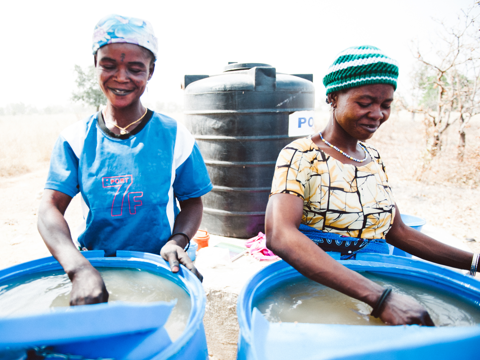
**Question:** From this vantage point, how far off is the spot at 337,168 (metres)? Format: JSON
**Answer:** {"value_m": 1.30}

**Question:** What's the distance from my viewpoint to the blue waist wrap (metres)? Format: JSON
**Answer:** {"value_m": 1.30}

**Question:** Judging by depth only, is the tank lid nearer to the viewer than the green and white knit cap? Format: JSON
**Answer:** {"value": false}

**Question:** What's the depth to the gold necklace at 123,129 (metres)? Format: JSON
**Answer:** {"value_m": 1.35}

